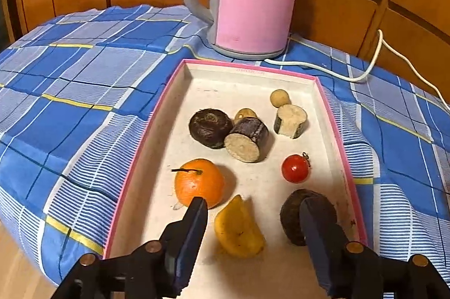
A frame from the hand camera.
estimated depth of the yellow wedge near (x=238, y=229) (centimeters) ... 15.0
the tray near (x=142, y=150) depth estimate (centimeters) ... 18.3
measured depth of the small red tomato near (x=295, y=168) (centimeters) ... 20.0
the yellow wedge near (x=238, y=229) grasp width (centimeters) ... 3.0
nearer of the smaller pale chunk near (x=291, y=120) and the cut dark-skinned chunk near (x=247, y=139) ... cut dark-skinned chunk
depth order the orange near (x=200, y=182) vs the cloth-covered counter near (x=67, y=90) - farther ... cloth-covered counter
